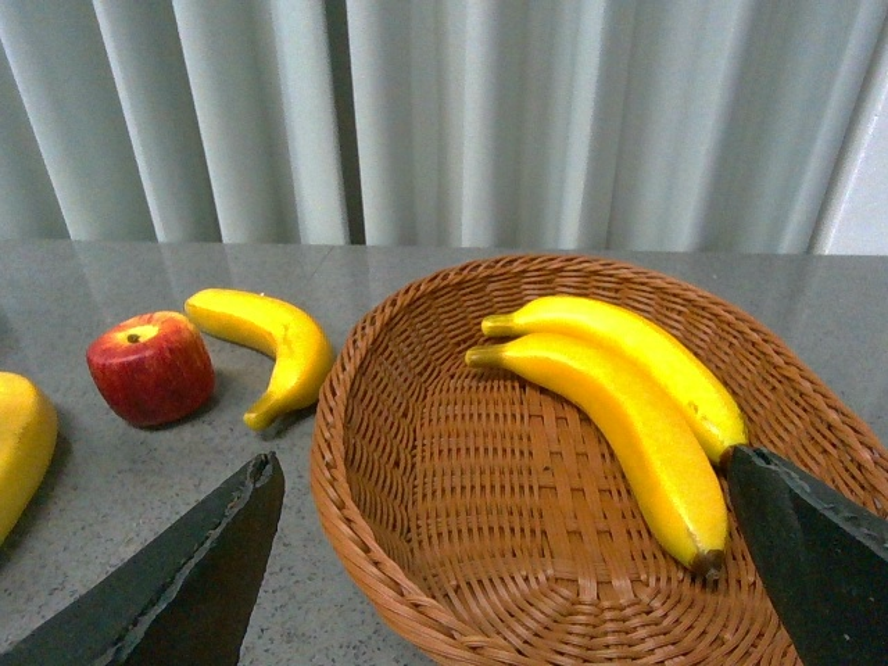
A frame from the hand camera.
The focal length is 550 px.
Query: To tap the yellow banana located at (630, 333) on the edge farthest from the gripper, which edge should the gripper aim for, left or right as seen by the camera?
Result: right
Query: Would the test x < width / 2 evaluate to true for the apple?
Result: yes
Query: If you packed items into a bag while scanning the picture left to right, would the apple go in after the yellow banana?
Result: no
